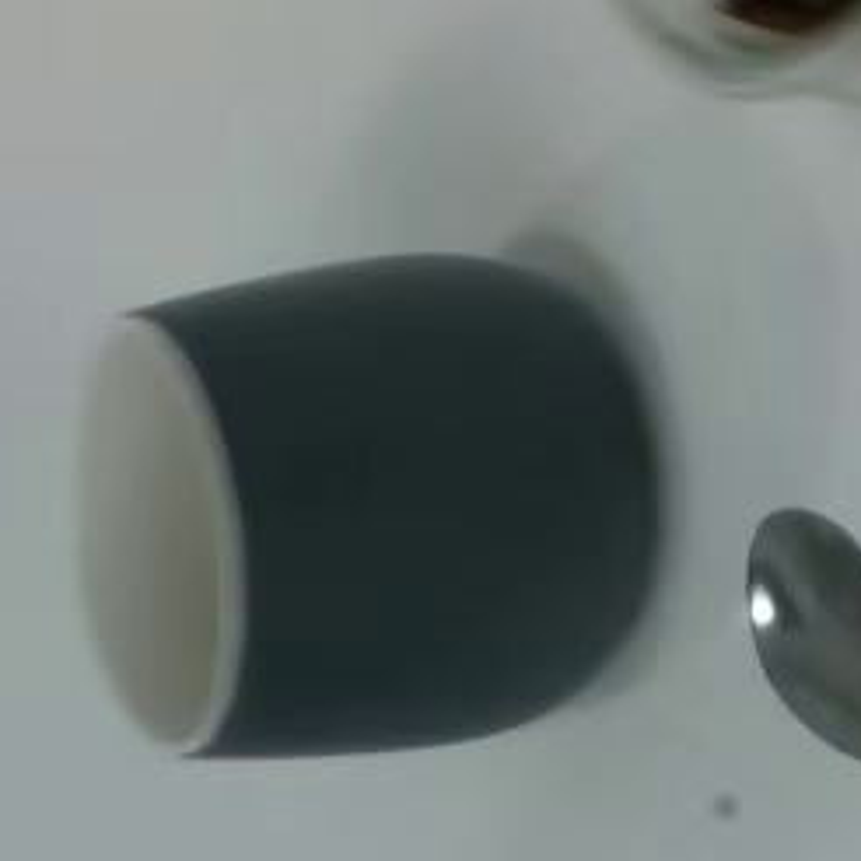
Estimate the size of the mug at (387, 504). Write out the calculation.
Real size ≈ 11.0 cm
Edge pixels: (81, 548), (653, 466)
Size in the image = √((653 - 81)² + (548 - 466)²) = 578 px
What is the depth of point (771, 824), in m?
0.38
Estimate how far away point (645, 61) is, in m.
0.38
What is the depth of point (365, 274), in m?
0.39
